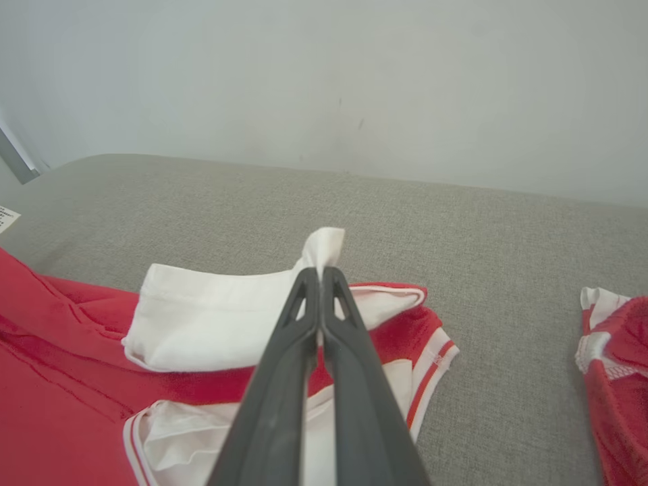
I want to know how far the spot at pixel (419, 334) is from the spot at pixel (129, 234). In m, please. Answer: Around 0.288 m.
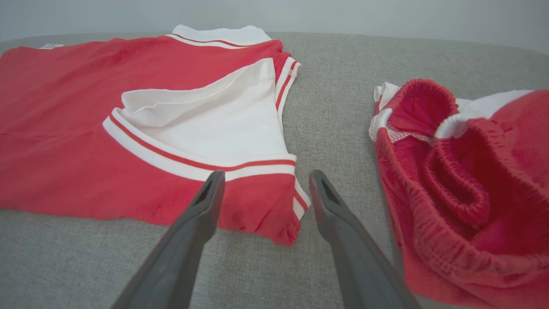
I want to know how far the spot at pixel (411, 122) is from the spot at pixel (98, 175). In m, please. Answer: Around 0.234 m.
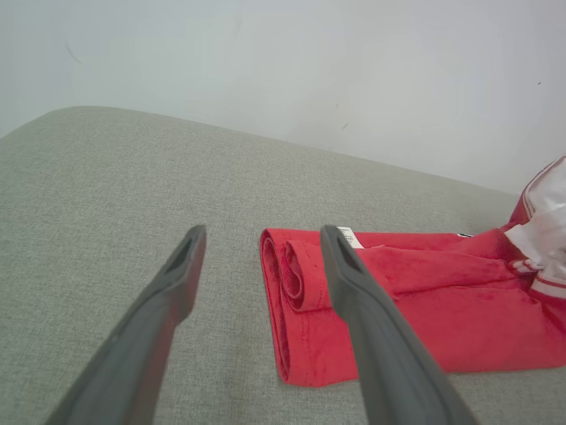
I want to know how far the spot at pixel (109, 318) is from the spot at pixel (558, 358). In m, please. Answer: Around 0.340 m.
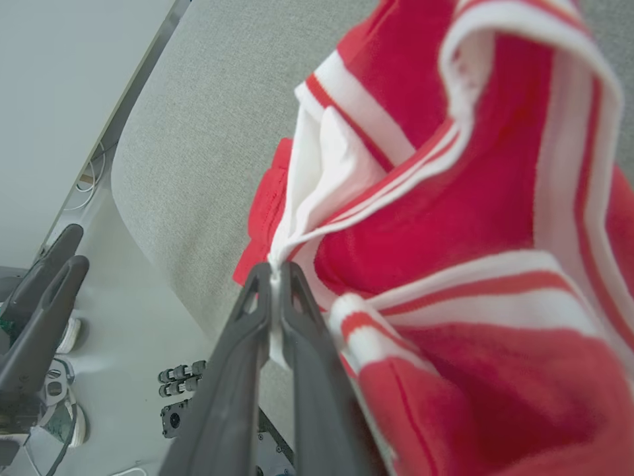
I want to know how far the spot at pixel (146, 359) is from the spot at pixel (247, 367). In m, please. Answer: Around 0.896 m.
